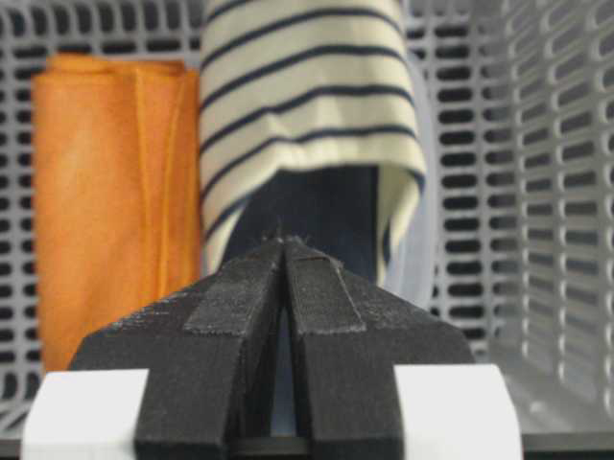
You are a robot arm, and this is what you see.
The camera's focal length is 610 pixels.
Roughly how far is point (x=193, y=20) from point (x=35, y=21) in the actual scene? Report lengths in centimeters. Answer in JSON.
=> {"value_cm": 8.6}
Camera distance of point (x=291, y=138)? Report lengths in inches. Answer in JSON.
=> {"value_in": 10.0}
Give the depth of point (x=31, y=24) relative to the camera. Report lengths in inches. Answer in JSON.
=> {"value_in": 13.0}
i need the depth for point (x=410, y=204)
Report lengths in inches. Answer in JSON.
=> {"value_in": 10.5}
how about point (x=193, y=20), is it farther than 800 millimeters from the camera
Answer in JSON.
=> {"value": false}
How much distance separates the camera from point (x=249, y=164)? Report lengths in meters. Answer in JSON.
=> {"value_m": 0.255}
